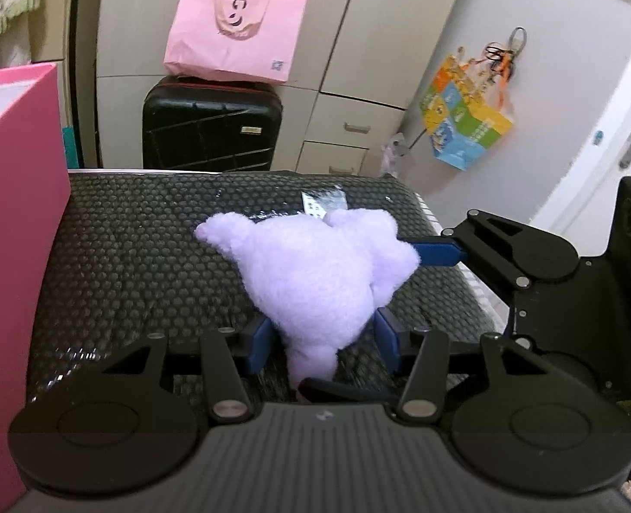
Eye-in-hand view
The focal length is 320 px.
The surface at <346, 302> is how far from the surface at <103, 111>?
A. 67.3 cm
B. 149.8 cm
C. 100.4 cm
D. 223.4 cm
C.
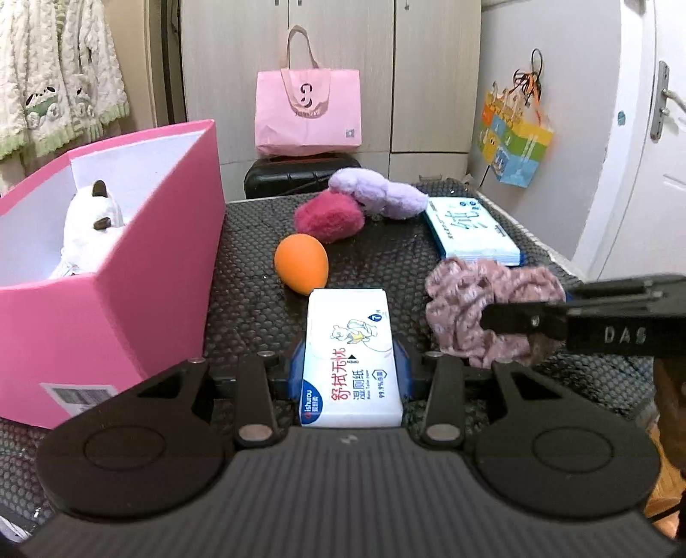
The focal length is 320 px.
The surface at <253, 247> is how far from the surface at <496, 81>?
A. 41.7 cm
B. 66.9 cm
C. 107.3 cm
C.
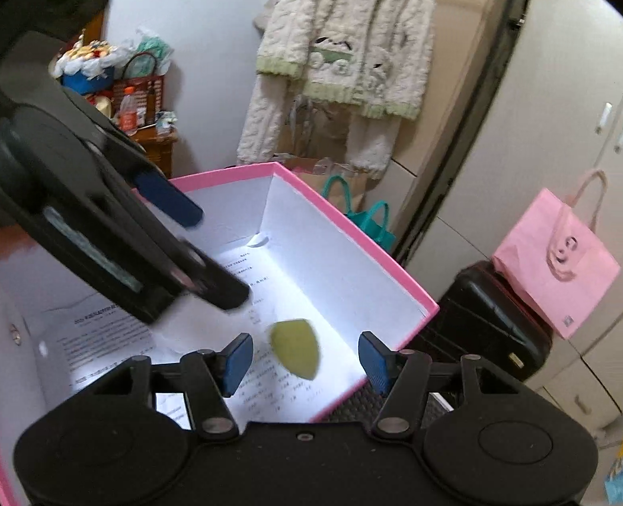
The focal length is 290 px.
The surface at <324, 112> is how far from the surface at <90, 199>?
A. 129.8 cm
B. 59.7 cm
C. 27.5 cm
A.
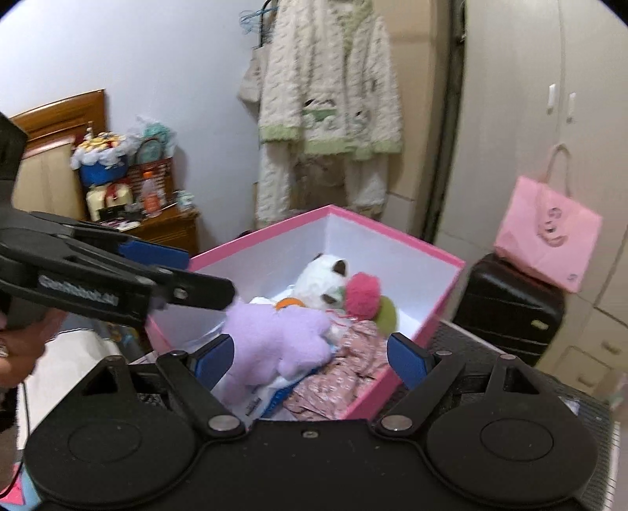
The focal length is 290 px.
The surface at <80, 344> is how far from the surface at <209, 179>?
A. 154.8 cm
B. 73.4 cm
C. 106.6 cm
C.
